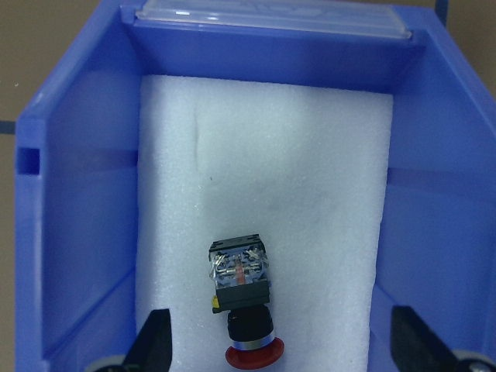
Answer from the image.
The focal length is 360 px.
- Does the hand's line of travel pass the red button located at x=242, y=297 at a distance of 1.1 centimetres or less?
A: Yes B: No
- B
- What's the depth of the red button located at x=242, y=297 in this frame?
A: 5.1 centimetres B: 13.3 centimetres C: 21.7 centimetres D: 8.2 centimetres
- C
